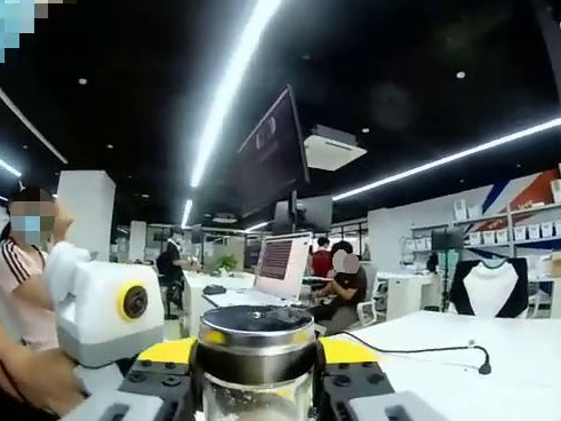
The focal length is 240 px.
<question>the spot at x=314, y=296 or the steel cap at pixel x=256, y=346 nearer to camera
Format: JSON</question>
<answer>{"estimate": "steel cap at pixel x=256, y=346"}</answer>
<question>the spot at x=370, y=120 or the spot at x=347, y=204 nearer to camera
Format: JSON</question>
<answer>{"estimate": "spot at x=370, y=120"}</answer>
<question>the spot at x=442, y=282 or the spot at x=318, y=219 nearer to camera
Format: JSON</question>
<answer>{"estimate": "spot at x=318, y=219"}</answer>
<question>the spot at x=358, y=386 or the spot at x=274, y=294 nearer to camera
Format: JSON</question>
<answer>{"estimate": "spot at x=358, y=386"}</answer>
